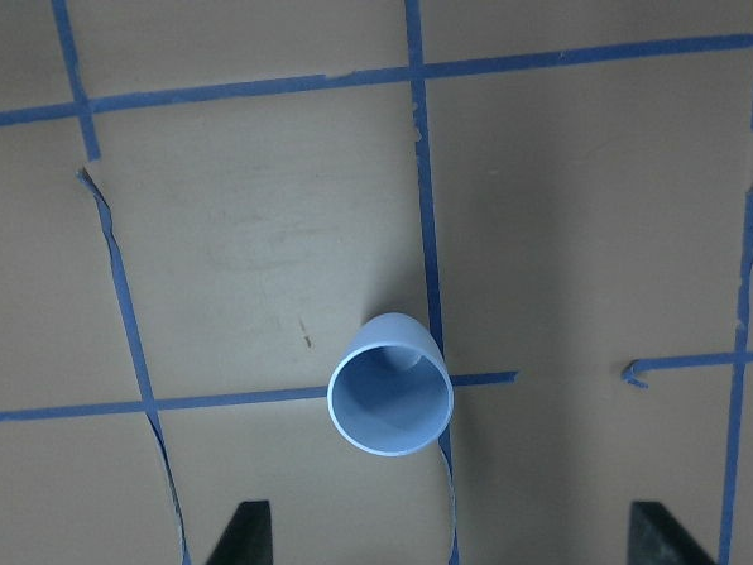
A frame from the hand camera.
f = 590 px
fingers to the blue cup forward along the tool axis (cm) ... 28.0
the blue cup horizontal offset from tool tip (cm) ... left: 2.2
